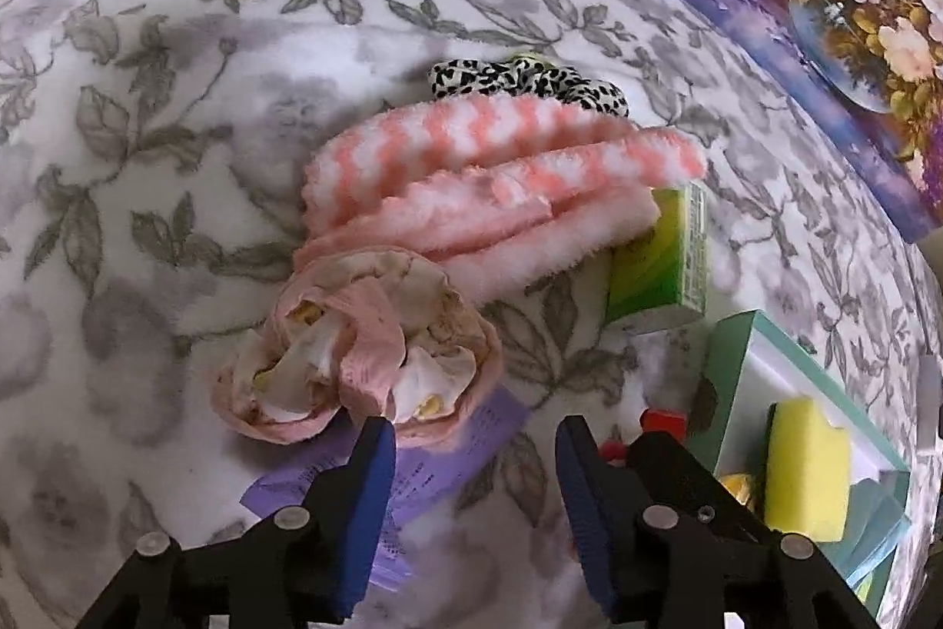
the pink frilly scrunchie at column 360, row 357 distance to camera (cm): 12.4
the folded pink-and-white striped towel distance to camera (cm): 14.2
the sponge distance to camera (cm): 18.2
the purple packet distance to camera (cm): 14.9
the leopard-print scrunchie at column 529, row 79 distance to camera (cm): 20.5
